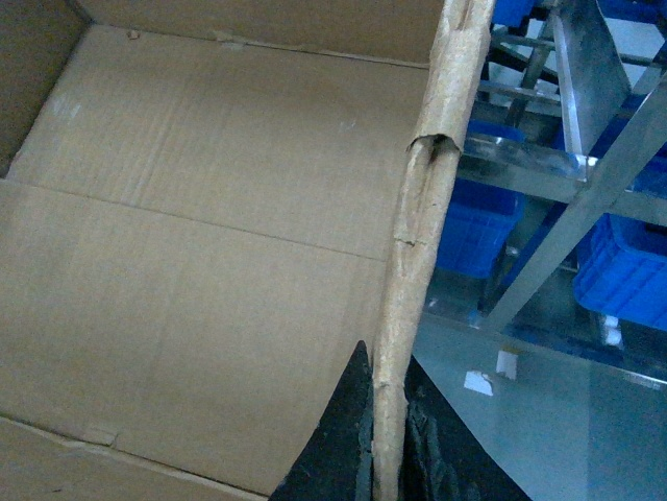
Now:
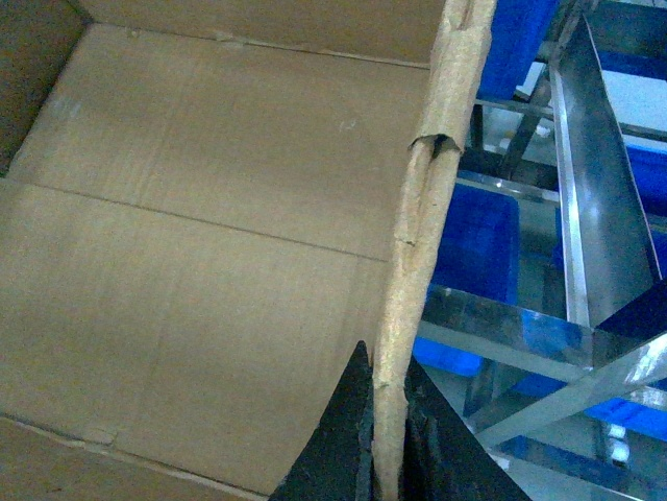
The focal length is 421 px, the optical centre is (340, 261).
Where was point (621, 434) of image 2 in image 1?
[615, 324]
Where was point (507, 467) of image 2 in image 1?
[514, 373]
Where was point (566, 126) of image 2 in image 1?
[565, 54]
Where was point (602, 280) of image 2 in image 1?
[595, 135]
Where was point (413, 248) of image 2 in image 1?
moved
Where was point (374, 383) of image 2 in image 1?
on the gripper
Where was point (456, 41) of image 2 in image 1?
moved
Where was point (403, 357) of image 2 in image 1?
on the gripper
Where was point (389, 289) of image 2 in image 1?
moved
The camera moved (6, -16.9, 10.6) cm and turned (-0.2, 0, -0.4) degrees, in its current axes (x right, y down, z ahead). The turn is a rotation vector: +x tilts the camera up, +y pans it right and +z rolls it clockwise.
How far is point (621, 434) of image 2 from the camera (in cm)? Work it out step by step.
Match in image 1: (615, 324)
Lens distortion: small
Without the rotation = (615, 324) rotated by (0.2, 0, 0.4) degrees = (614, 324)
Parallax in y = 324 − 434 = -110 px
Pixels from centre = 324 − 261 = 63 px
Depth = (focal length × move down − pixels from centre × move ahead) ÷ parallax = (421 × (-16.9) − 63 × 10.6) ÷ (-110) = (-7114.9 − 667.8) ÷ (-110) = -7782.7 ÷ (-110) = 70.8 cm
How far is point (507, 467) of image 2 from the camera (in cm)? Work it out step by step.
Match in image 1: (514, 373)
Lens distortion: small
Without the rotation = (514, 373) rotated by (0.2, 0, 0.4) degrees = (513, 373)
Parallax in y = 373 − 467 = -94 px
Pixels from centre = 373 − 261 = 112 px
Depth = (focal length × move down − pixels from centre × move ahead) ÷ parallax = (421 × (-16.9) − 112 × 10.6) ÷ (-94) = (-7114.9 − 1187.2) ÷ (-94) = -8302.1 ÷ (-94) = 88.3 cm
